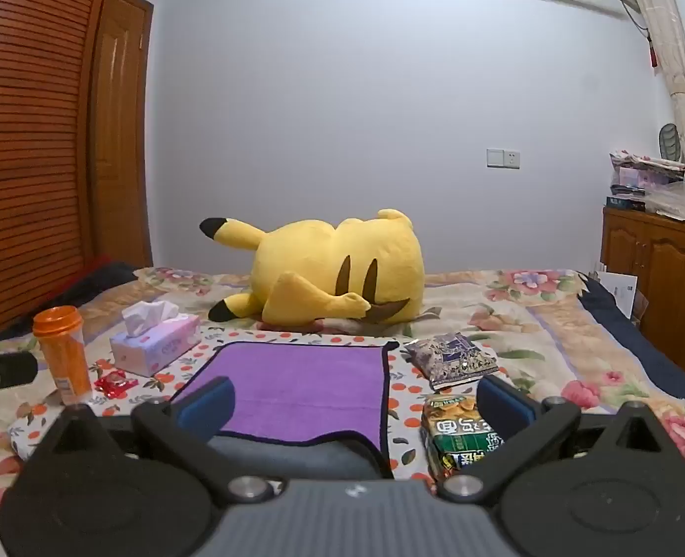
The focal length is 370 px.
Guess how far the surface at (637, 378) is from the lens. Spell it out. Four hundred fifty-five millimetres.
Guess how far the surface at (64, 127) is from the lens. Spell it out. Seven hundred eighty millimetres.
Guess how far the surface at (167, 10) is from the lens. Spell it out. One thousand six hundred forty-three millimetres.
